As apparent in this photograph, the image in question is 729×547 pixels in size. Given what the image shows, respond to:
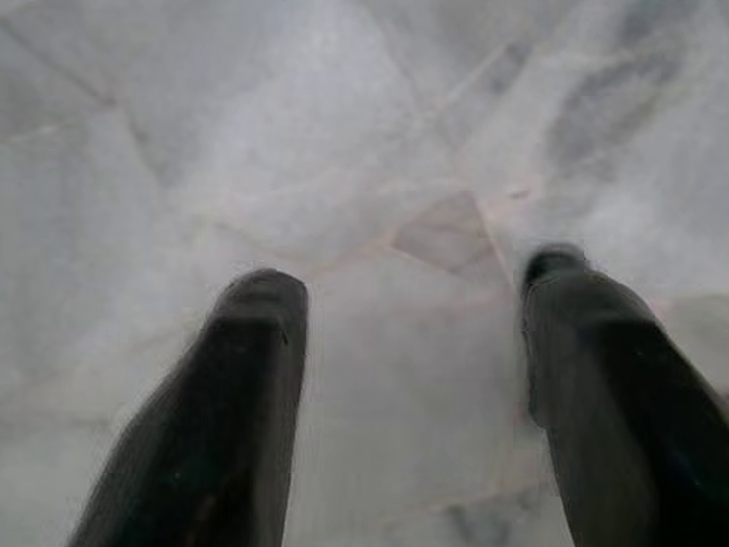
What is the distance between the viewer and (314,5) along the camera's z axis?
61.1 cm

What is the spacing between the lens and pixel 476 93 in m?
0.61

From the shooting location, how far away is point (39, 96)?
0.63 metres

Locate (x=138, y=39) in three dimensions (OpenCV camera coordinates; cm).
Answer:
(-23.5, -24.3, 62.0)

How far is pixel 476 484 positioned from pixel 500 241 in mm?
259

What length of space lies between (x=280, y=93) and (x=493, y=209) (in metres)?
0.25

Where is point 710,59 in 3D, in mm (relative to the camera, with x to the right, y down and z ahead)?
(355, -220, 603)

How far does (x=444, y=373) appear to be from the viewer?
2.079 ft

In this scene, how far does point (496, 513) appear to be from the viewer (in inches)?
25.35

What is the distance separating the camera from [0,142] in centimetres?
63.6

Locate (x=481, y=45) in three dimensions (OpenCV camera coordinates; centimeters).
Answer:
(11.9, -23.4, 60.8)

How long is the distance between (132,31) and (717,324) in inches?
26.90

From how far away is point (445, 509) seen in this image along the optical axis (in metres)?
0.65

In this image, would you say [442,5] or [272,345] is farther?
[442,5]

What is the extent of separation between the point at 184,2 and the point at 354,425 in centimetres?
47.5

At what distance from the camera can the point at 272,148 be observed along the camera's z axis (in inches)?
24.51

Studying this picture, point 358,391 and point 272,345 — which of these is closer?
point 272,345

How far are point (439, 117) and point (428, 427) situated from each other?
1.067ft

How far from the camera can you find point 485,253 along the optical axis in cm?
62.3

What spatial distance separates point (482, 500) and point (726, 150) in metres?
0.45
